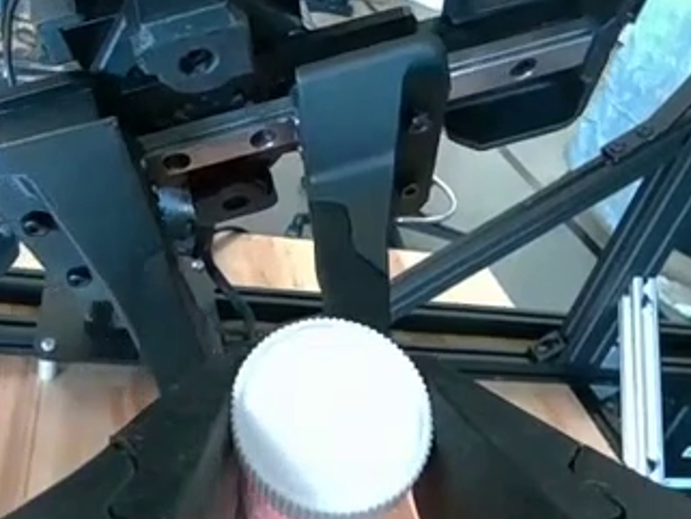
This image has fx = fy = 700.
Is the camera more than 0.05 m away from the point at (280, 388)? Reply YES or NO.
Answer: YES
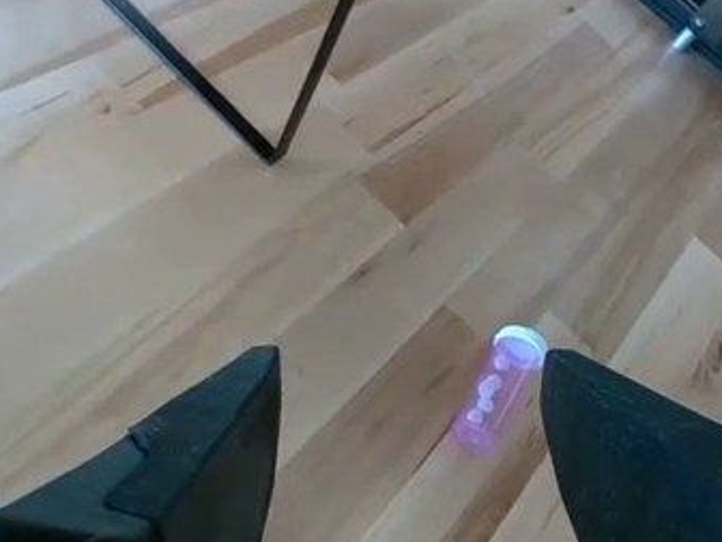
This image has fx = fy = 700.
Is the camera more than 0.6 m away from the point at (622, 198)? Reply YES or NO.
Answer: NO
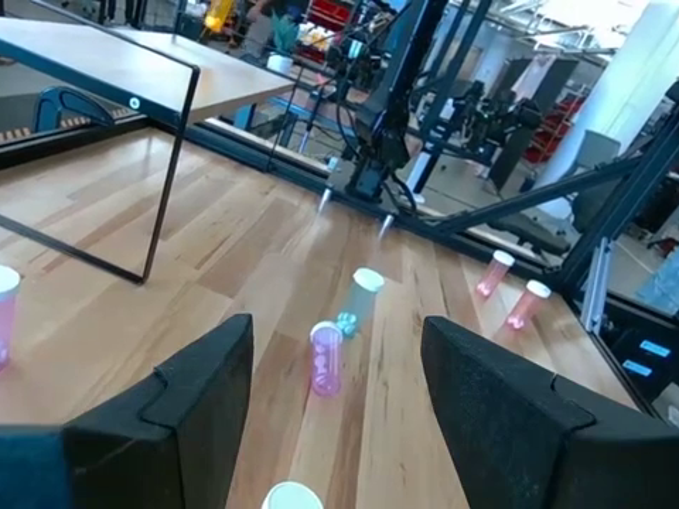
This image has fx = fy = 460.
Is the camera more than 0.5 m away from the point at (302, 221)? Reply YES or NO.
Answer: YES
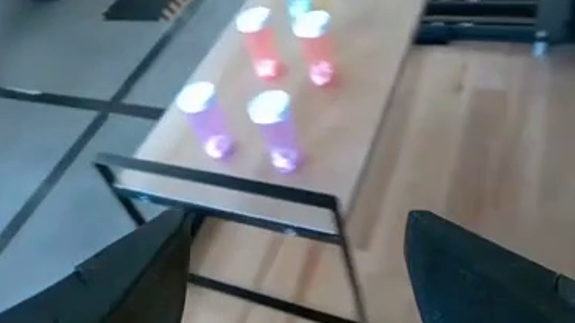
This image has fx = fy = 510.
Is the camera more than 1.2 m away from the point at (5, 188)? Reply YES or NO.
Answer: YES
